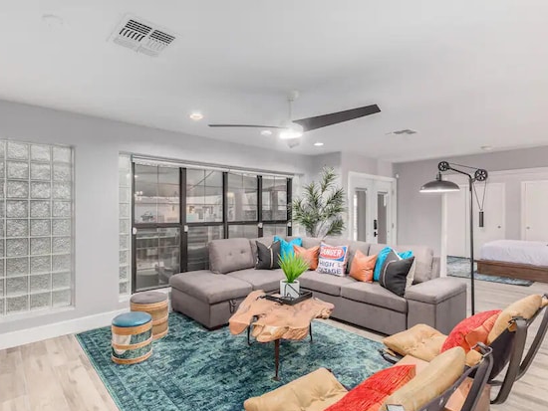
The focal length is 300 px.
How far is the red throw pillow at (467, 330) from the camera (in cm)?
166.2
